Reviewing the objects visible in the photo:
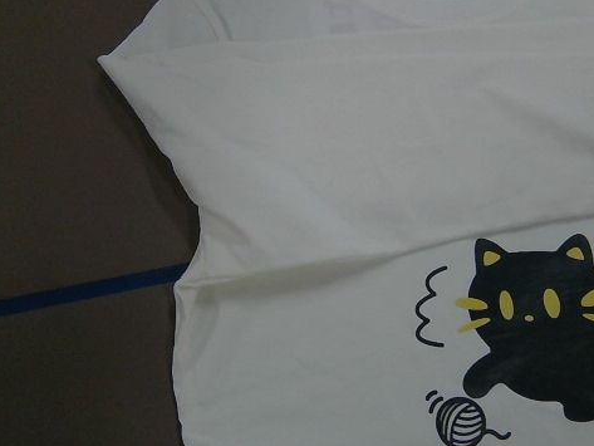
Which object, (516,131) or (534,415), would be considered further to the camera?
(516,131)

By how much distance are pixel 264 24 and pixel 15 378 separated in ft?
0.925

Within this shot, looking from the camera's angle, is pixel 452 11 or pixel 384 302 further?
pixel 452 11

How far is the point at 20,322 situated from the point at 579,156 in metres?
0.380

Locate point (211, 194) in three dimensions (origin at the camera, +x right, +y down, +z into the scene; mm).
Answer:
(-55, -18, 381)

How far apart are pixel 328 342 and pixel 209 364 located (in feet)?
0.236

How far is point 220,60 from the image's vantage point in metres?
0.414

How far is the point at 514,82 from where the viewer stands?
0.425 metres

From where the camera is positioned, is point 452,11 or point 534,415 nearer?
point 534,415

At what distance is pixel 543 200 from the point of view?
15.42 inches

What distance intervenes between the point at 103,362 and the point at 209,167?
0.136 m

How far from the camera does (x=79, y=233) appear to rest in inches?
14.52

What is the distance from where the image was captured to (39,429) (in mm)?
331

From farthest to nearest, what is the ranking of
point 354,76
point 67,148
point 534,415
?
point 354,76 → point 67,148 → point 534,415

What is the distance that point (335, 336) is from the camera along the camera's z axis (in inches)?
13.97

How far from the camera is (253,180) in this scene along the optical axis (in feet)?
1.266

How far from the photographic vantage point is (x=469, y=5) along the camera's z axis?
1.460 ft

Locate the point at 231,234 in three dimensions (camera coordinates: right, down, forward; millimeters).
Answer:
(-41, 7, 370)

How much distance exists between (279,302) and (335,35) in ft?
0.659

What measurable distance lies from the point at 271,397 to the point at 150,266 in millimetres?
109

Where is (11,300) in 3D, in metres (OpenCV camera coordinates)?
(-0.167, 0.046, 0.353)

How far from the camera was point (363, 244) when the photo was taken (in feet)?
1.225

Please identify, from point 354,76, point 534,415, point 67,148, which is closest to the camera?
point 534,415
